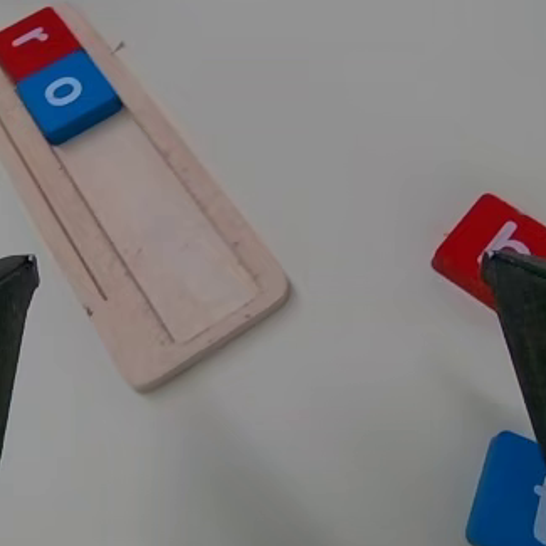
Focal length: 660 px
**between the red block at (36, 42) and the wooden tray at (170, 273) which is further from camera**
The red block.

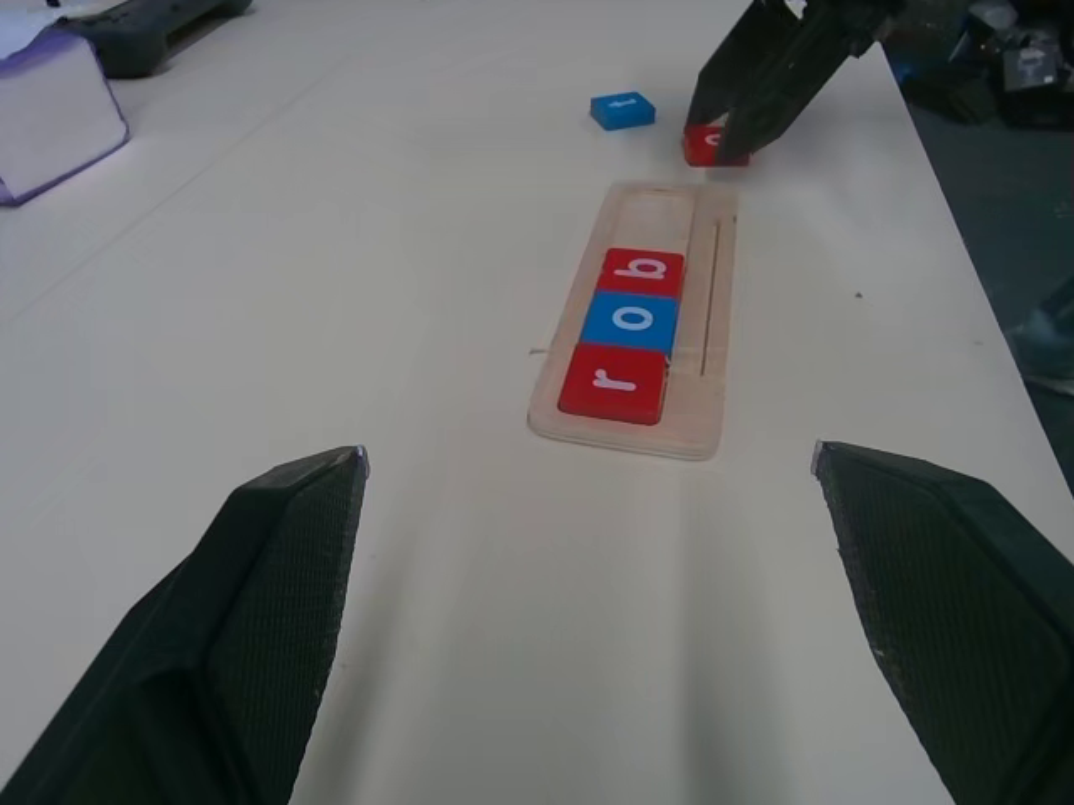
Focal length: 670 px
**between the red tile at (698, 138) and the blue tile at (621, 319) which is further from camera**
The red tile.

